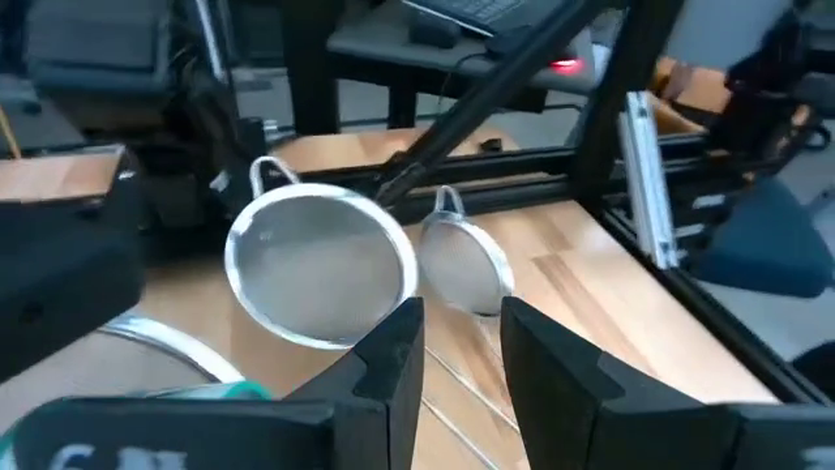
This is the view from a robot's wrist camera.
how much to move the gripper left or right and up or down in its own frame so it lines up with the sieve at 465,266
right by 20 mm, down by 63 mm
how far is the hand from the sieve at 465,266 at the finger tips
186 mm
